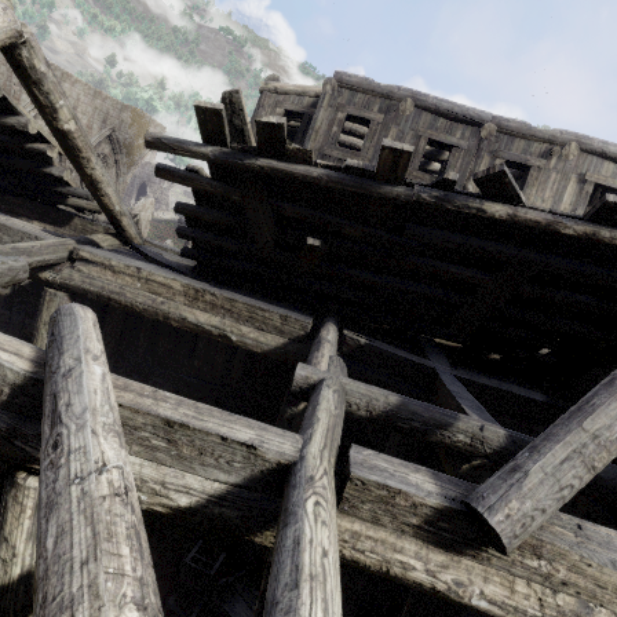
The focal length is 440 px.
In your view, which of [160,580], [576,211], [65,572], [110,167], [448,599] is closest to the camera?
[65,572]

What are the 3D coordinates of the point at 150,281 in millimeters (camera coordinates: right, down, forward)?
(-2737, -484, 7557)

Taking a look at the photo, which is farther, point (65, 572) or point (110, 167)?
point (110, 167)

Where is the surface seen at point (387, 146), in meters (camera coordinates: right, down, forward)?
(0.92, -1.91, 5.07)

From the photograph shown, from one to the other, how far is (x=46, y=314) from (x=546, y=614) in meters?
8.09

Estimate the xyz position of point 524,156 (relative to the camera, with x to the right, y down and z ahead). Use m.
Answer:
(5.72, -4.07, 11.59)

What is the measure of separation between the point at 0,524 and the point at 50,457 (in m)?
2.16

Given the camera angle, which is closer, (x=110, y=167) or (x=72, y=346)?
(x=72, y=346)

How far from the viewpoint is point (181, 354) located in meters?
10.7

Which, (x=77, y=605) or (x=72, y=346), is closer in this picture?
(x=77, y=605)

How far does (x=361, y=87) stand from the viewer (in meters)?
11.7

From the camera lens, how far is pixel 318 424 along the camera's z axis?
4127 mm

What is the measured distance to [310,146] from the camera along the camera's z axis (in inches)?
473

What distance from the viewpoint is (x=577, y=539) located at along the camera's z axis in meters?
3.69

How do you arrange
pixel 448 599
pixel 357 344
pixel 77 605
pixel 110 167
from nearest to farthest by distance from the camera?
pixel 77 605
pixel 448 599
pixel 357 344
pixel 110 167

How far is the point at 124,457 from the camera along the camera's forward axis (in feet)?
7.96

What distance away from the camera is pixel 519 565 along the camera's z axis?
361 cm

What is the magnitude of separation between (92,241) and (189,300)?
2.56m

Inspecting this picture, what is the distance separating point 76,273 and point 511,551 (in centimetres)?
736

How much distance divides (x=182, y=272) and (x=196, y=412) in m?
4.91

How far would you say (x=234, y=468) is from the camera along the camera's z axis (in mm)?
3625

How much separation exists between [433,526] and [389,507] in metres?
0.37

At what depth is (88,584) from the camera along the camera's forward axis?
1642mm
